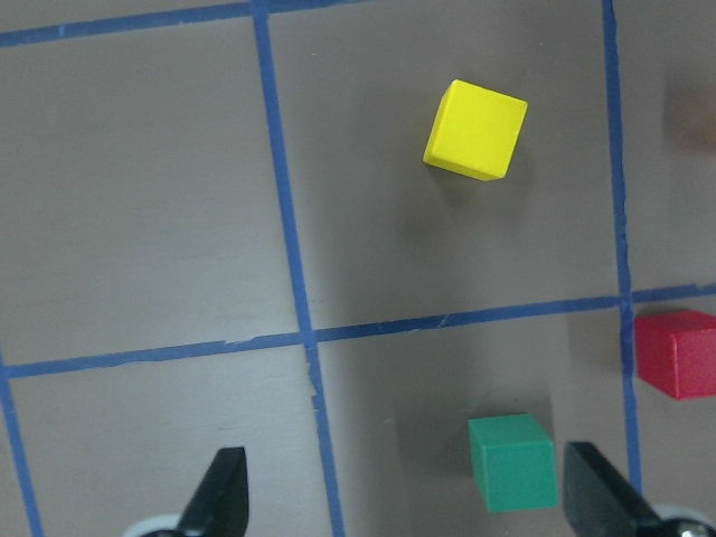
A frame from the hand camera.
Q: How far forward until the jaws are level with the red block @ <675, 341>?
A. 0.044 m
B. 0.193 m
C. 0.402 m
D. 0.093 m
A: B
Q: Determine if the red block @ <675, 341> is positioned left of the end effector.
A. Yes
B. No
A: B
